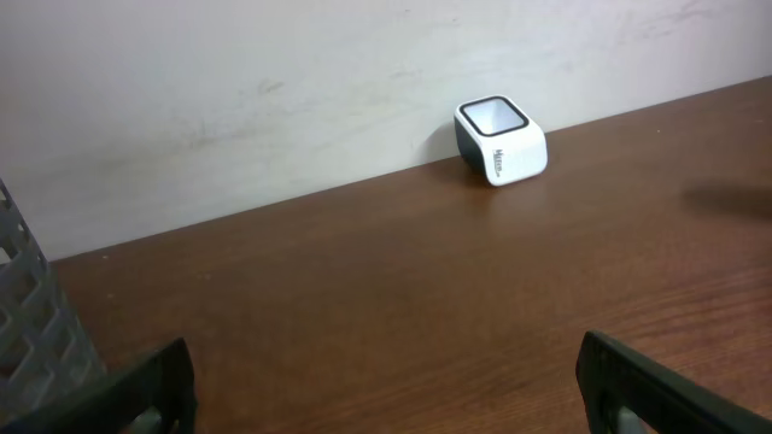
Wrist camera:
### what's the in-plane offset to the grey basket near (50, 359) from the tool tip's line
left by 19.8 cm; down by 10.3 cm

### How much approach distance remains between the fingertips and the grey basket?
9.6 cm

